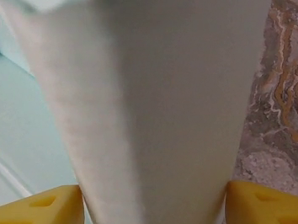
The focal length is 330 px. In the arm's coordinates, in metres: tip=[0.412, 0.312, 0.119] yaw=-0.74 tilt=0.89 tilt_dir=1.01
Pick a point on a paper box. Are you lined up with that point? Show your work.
Paper box: at (150, 125)
Spot straight below the gripper: (154, 198)
Error right in the picture ~ 0.008 m
Error up in the picture ~ 0.010 m
Picture right, in the arm's axes = (cos(yaw), sin(yaw)) = (cos(-0.74), sin(-0.74)) = (0.738, -0.674)
Picture up, in the arm's axes = (-sin(yaw), cos(yaw)) = (0.674, 0.738)
Move = error right * picture right + error up * picture up = 0.008 * (0.738, -0.674) + 0.010 * (0.674, 0.738) = (0.013, 0.002) m
New position = tip + move = (0.412, 0.312) + (0.013, 0.002) = (0.425, 0.314) m
Length of the move = sqrt(0.013**2 + 0.002**2) = 0.013 m
Lined up (within 0.02 m)? 0.013 < 0.02, so yes
